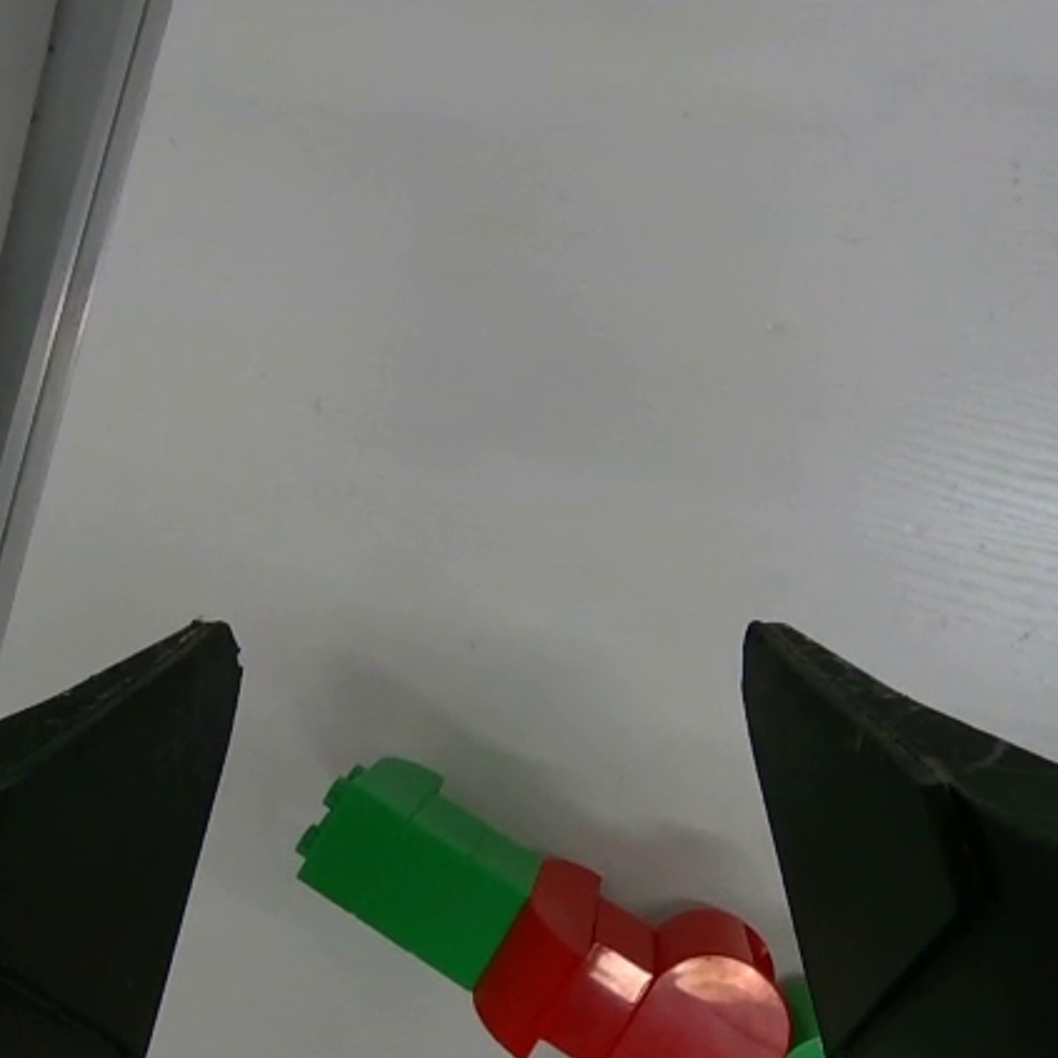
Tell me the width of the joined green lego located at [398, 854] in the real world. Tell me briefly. The width across the joined green lego located at [398, 854] works out to 0.040 m.
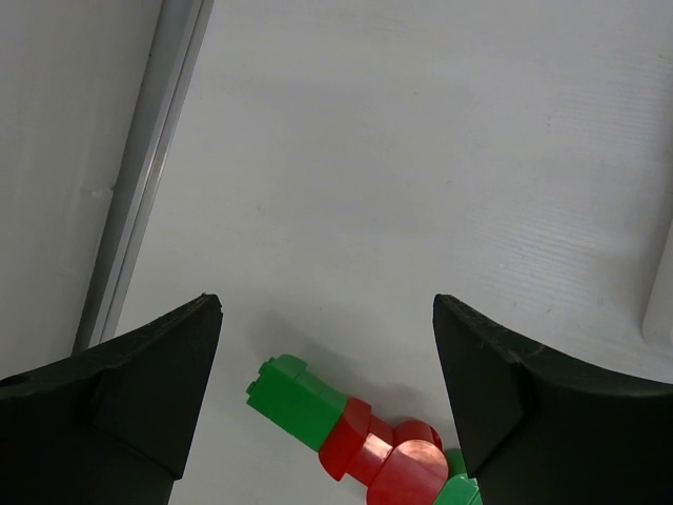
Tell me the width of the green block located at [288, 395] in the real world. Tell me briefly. The width across the green block located at [288, 395] works out to 0.040 m.
